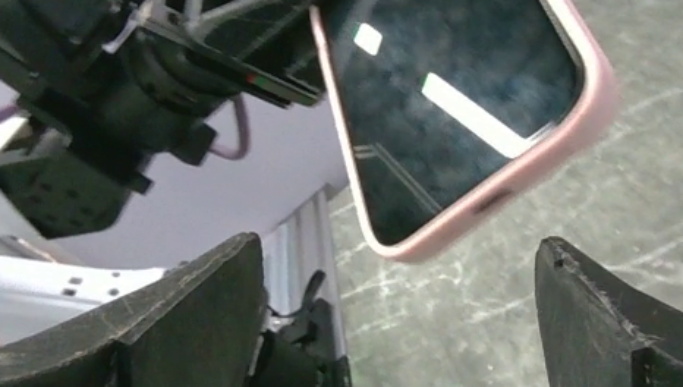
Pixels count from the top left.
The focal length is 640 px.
### Range to the point at (x=452, y=15)?
A: 0.610 m
B: 0.333 m
C: 0.182 m
C

### distance from camera to the point at (x=38, y=110)?
A: 0.329 m
B: 0.092 m
C: 0.141 m
D: 0.215 m
A

### How far is the point at (x=578, y=3) from me, looking through this camera?
A: 0.440 m
B: 0.636 m
C: 0.919 m
D: 1.328 m
B

### Straight-line distance, the point at (x=578, y=3) to the point at (x=480, y=301)?
A: 0.660 m
B: 0.355 m
C: 0.192 m
B

